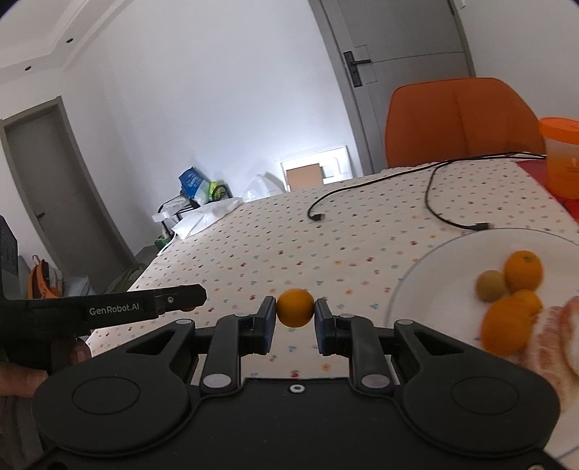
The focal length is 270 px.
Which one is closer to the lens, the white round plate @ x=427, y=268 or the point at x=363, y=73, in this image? white round plate @ x=427, y=268
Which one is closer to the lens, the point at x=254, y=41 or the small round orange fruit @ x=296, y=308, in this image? small round orange fruit @ x=296, y=308
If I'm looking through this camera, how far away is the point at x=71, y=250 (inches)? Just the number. 74.7
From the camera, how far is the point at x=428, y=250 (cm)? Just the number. 27.4
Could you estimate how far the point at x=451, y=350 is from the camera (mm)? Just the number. 68
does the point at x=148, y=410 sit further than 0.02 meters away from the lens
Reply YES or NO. YES
